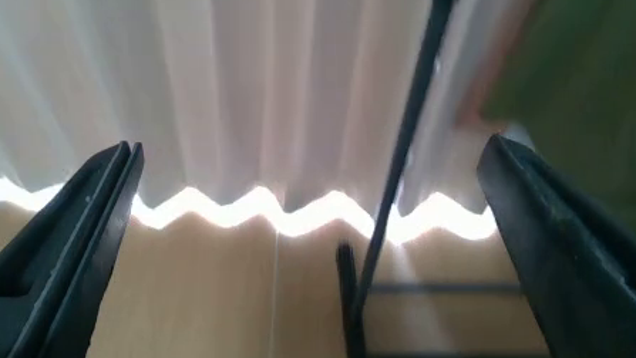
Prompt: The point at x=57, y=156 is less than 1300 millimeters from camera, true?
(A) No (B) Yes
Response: B

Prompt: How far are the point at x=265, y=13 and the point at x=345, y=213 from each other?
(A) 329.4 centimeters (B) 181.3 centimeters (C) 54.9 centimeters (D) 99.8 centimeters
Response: C

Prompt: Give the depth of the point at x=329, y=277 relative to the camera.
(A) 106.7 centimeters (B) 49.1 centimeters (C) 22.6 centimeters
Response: A

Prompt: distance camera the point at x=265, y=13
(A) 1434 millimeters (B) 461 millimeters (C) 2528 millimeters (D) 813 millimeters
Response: D

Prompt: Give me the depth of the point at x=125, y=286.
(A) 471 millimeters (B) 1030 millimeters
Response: B

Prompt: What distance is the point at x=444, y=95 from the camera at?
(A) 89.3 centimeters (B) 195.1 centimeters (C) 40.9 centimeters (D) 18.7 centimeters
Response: A

